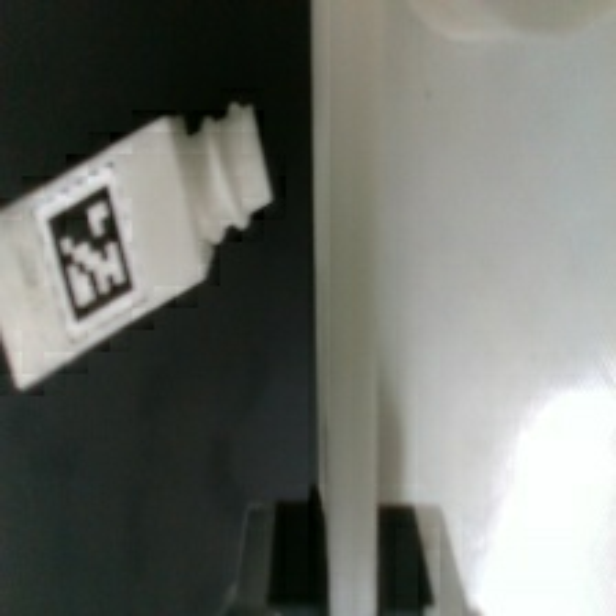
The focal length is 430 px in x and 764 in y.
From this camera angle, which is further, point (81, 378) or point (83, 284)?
point (81, 378)

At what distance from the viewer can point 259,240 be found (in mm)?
171

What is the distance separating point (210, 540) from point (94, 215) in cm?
9.0

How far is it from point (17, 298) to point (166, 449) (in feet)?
0.21

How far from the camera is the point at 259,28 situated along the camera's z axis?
0.16 meters

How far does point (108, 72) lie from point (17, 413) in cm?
8.2

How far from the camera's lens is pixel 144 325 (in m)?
0.17

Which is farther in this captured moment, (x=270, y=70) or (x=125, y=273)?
(x=270, y=70)

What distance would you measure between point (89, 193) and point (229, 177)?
4.3cm

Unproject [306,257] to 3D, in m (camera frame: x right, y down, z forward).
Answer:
(-0.002, -0.010, 0.174)

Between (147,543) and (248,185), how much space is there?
0.10 metres

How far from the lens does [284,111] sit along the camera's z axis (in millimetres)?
166

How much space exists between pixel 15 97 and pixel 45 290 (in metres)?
0.05

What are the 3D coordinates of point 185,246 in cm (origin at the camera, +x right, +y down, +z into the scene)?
(-4.1, -1.0, 14.0)

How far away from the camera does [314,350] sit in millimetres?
180

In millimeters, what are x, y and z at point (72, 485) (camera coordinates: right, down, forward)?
(-96, 41, 174)

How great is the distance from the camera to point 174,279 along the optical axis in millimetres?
141

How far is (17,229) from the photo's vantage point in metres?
0.13

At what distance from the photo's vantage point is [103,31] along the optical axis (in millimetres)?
155

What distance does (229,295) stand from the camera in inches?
6.78

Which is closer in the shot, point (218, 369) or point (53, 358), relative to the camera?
point (53, 358)
